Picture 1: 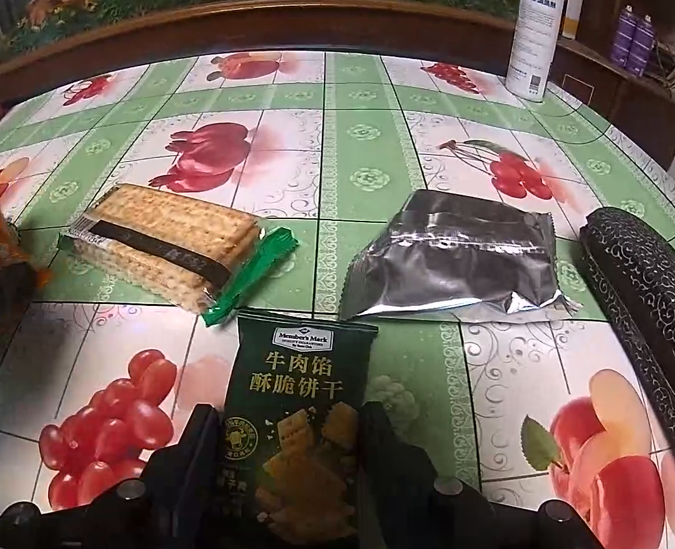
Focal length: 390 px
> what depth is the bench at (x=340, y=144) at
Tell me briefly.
24.5 cm, roughly.
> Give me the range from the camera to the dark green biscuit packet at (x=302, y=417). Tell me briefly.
Close to 11.1 cm.
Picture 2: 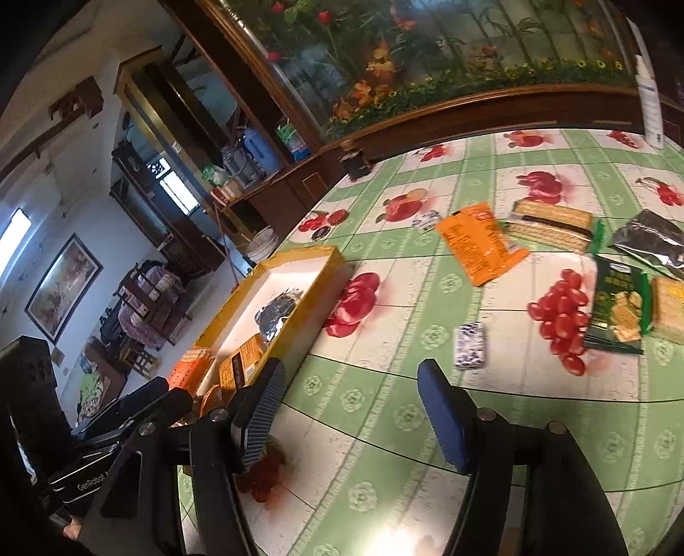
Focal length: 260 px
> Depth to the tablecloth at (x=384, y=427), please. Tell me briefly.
17.2 cm from the camera.
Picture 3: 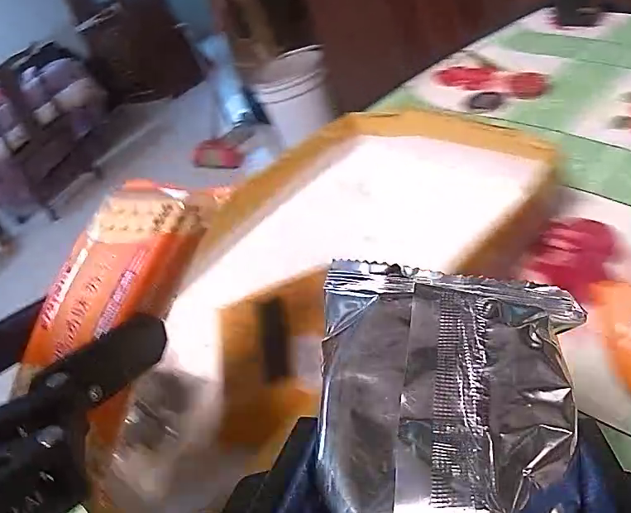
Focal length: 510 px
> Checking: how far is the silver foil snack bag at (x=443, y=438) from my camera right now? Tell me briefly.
Depth: 9.4 cm.
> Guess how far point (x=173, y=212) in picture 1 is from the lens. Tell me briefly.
The camera is 16.3 cm from point (x=173, y=212) in picture 1.
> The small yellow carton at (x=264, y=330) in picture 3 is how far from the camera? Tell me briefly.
About 26.2 cm.
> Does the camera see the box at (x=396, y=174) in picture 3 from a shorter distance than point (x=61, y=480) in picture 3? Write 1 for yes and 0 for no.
0
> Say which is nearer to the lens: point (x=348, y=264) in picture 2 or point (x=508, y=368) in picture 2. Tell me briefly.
Point (x=508, y=368) in picture 2, it seems.
